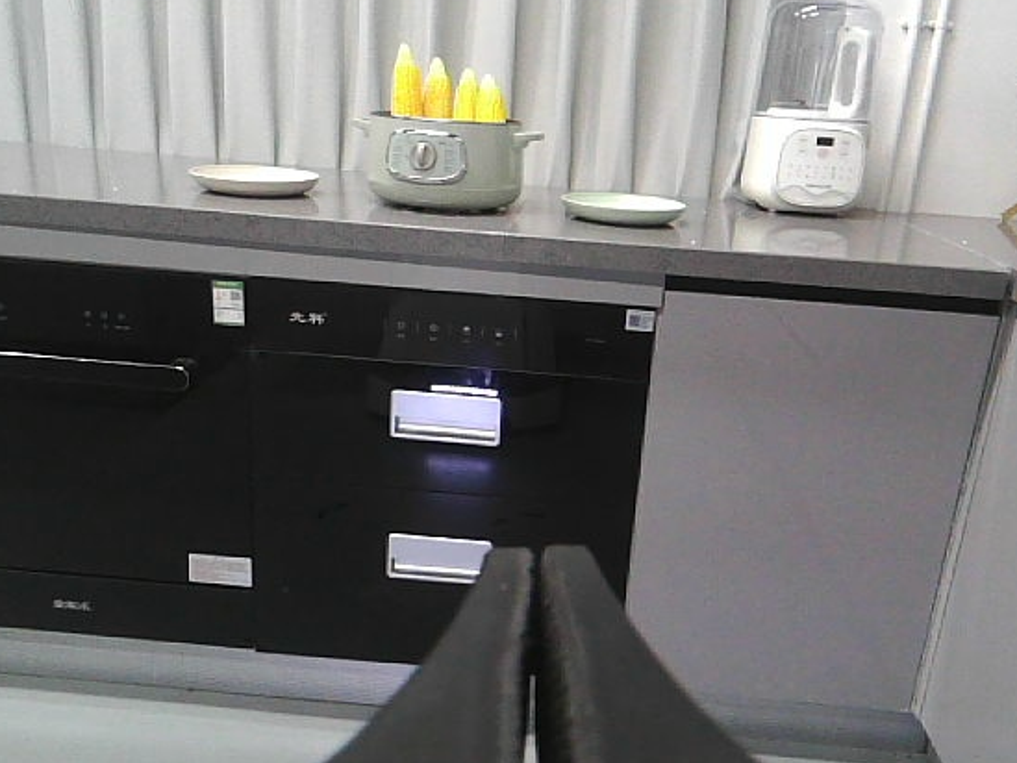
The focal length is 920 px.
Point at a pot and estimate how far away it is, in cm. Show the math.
Position in the image: (426, 163)
Edges: (366, 157), (522, 168)
Apparent size = sqrt((522 - 366)^2 + (168 - 157)^2) = 156 px
True size: about 23.8 cm
Depth = focal length * true size / apparent size = 920 * 23.8 / 156 = 140.4 cm
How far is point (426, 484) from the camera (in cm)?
142.1
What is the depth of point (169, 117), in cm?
190.9
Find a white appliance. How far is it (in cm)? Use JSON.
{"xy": [806, 136], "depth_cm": 162.1}
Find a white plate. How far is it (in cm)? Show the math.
Position in the image: (267, 182)
Edges: (199, 181), (315, 181)
Apparent size = 315 - 199 = 116 px
True size: about 17.2 cm
Depth = focal length * true size / apparent size = 920 * 17.2 / 116 = 136.4 cm
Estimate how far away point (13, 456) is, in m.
1.43
